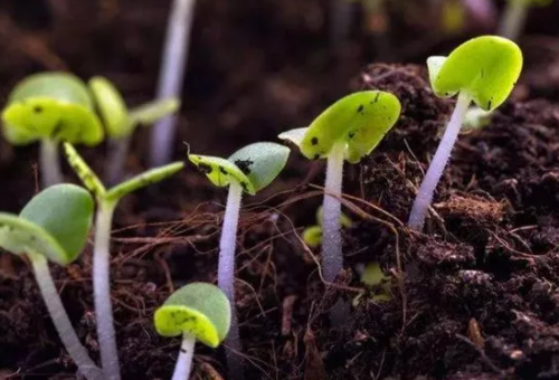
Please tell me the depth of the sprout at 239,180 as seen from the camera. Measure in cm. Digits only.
12.8
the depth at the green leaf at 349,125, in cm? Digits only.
12.8
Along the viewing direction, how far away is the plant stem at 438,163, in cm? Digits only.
13.4
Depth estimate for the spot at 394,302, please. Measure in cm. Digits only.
13.5
